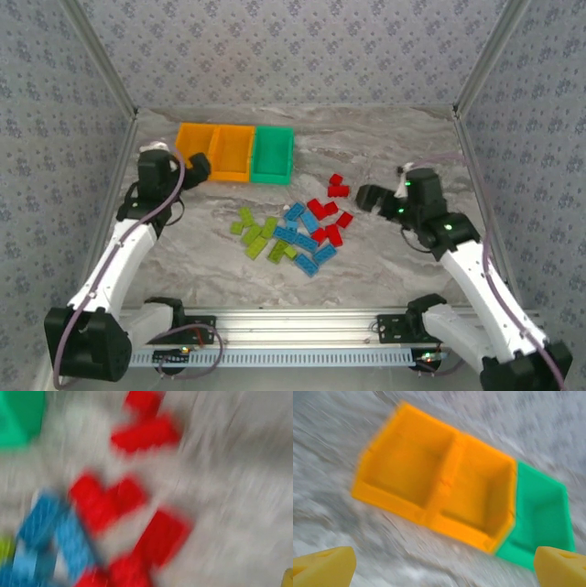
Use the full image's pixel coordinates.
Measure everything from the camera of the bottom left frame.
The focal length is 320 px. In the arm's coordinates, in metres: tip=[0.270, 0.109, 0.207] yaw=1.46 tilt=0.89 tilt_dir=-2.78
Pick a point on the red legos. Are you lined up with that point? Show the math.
Red legos: pixel (135, 556)
Where the gripper would land, going straight down: (243, 574)
Offset right in the picture ≈ -0.087 m
Offset up in the picture ≈ 0.017 m
Picture right, in the arm's axes = (cos(yaw), sin(yaw)) = (cos(1.46), sin(1.46)) = (0.111, 0.994)
Picture up, in the arm's axes = (-sin(yaw), cos(yaw)) = (-0.994, 0.111)
Move = offset right * picture right + offset up * picture up = -0.087 * (0.111, 0.994) + 0.017 * (-0.994, 0.111) = (-0.027, -0.085) m
Target = tip + move = (0.270, 0.109) + (-0.027, -0.085) = (0.243, 0.024) m
Distance to move = sqrt((-0.027)^2 + (-0.085)^2) = 0.089 m
Lined up (within 0.02 m)? 0.089 >= 0.02, so no
